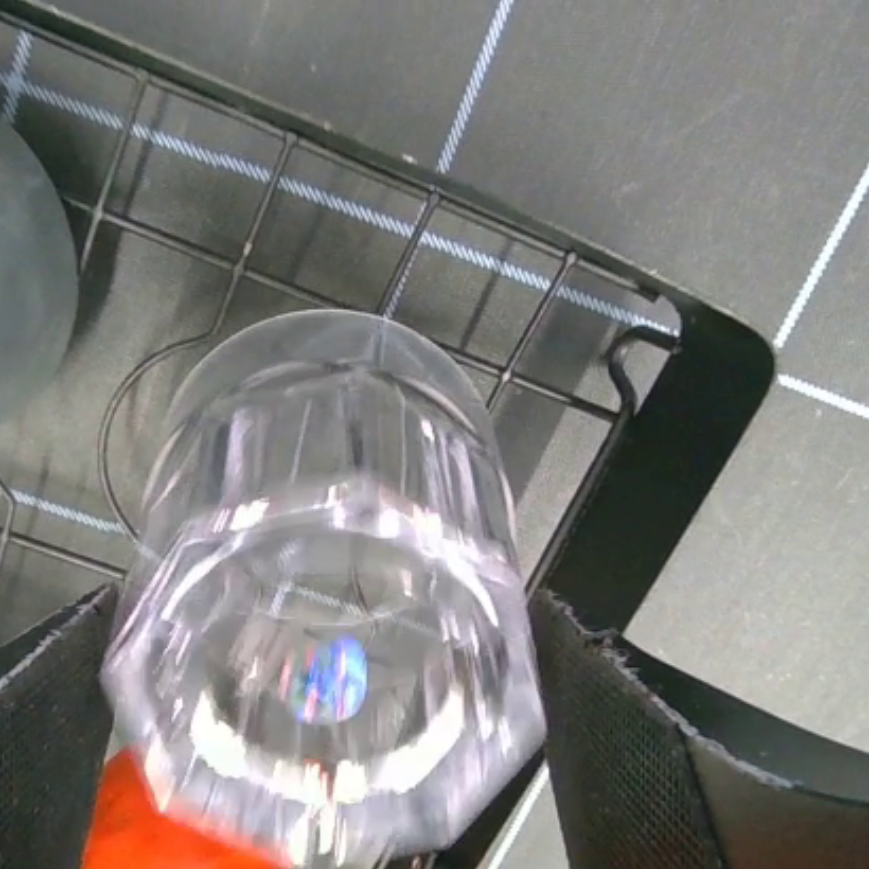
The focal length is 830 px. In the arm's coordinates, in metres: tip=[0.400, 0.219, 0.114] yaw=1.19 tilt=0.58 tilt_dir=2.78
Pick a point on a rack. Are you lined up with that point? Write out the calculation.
Rack: pixel (679, 420)
Spot straight below the gripper: (324, 603)
Gap right in the image ≈ 0.074 m
Gap up in the image ≈ 0.027 m
Image right, in the arm's axes = (cos(yaw), sin(yaw)) = (cos(1.19), sin(1.19)) = (0.372, 0.928)
Image up, in the arm's axes = (-sin(yaw), cos(yaw)) = (-0.928, 0.372)
Move = gap right × image right + gap up × image up = 0.074 × (0.372, 0.928) + 0.027 × (-0.928, 0.372) = (0.002, 0.079) m
Target = tip + move = (0.400, 0.219) + (0.002, 0.079) = (0.402, 0.298) m
Length of the move = √(0.002² + 0.079²) = 0.079 m
Lined up (within 0.02 m)? 0.079 ≥ 0.02, so no
